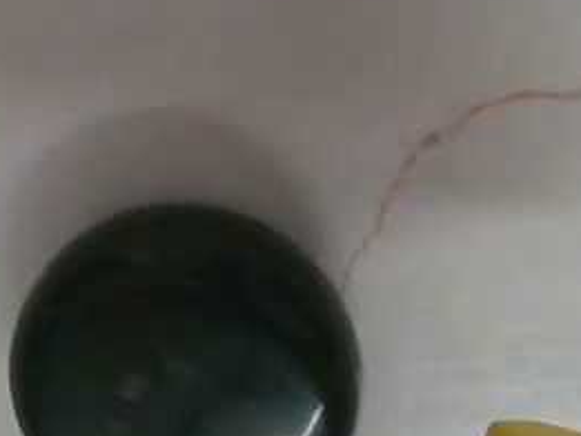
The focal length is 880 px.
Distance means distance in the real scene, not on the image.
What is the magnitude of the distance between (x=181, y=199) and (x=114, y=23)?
2.7 cm

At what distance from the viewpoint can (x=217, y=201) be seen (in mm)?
128

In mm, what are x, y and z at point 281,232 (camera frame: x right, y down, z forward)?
(-2, 2, 128)

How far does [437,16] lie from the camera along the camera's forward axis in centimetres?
11.7

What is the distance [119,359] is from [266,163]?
0.111 ft

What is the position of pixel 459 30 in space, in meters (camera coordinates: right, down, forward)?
(0.022, -0.025, 0.117)

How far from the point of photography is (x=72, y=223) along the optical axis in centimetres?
13.1

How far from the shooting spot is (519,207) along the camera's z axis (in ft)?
0.408

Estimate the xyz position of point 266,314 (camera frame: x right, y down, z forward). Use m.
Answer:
(-0.003, 0.012, 0.116)

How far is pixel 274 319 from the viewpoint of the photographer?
0.380ft

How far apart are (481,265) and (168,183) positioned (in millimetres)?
46

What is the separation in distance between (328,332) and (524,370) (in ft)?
0.104

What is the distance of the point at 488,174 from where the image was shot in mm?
123

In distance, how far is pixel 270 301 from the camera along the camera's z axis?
116 millimetres

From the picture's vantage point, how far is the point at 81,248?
0.121 m

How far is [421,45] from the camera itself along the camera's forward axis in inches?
4.64

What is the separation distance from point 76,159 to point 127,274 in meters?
0.022
